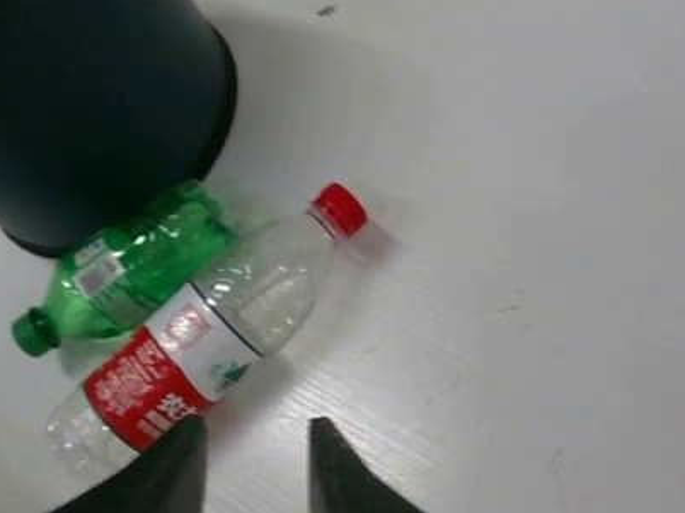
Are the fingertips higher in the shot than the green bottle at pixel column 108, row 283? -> No.
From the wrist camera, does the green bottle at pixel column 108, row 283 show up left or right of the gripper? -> From what I can see, left.
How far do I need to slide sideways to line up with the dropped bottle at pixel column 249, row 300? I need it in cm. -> 1.3cm to the left, more or less.
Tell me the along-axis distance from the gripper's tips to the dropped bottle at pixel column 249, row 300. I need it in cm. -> Close to 18.0cm.
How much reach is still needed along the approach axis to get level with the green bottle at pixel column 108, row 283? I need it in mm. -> 210mm ahead.
